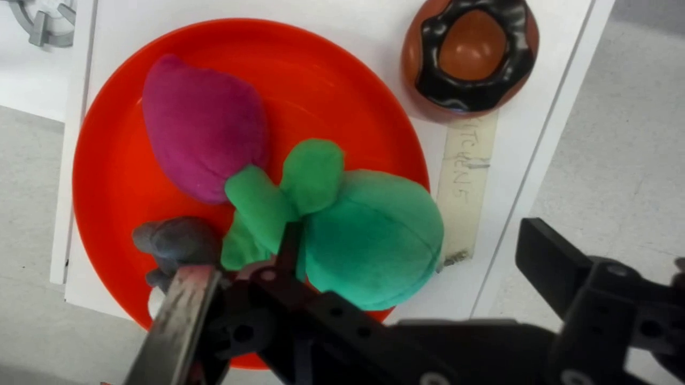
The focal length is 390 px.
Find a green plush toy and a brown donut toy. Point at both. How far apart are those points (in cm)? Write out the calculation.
Green plush toy: pixel (367, 212), depth ≈ 16.2 cm
Brown donut toy: pixel (472, 40), depth ≈ 17.4 cm
Offset across the image ≈ 8.9 cm
Depth offset = 17.4 - 16.2 = 1.2 cm
Distance = √(offset across the image² + depth offset²) = √(8.9² + 1.2²) = 9.0 cm
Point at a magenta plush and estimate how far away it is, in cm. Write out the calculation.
Location: (203, 107)
Edge pixels: (143, 113), (267, 155)
Size in the image = √((267 - 143)² + (155 - 113)²) = 131 px
Physical size ≈ 5.8 cm
Depth = focal length × physical size / size in the image = 390 × 5.8 / 131 = 17.3 cm
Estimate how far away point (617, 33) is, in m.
0.975
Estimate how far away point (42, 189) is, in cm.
112.9
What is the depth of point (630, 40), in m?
0.980
